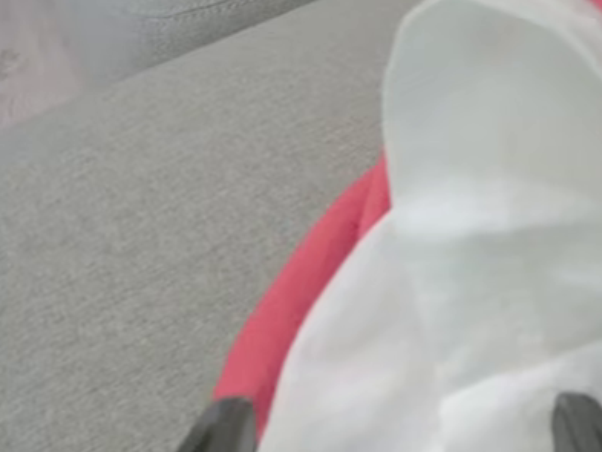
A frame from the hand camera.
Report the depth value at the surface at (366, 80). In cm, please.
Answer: I'd say 29.7 cm.
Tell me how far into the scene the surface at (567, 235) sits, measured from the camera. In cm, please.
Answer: The surface at (567, 235) sits about 10.5 cm away.
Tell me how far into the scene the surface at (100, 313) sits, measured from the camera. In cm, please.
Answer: 23.0 cm, roughly.
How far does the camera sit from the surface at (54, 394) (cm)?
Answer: Depth: 20.8 cm.
